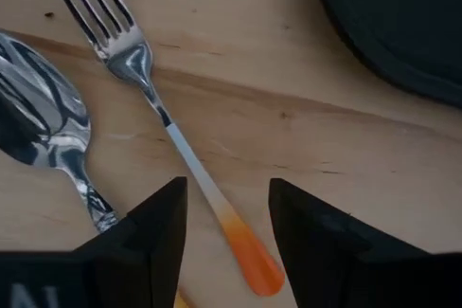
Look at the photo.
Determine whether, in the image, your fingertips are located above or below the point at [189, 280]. Above.
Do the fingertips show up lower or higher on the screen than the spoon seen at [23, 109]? Lower.
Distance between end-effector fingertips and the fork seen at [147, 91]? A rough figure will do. 6 cm.
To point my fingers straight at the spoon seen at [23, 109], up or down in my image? Up.
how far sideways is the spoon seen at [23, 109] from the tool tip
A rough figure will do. 8 cm left.
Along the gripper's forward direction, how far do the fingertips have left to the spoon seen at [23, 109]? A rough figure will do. 2 cm.
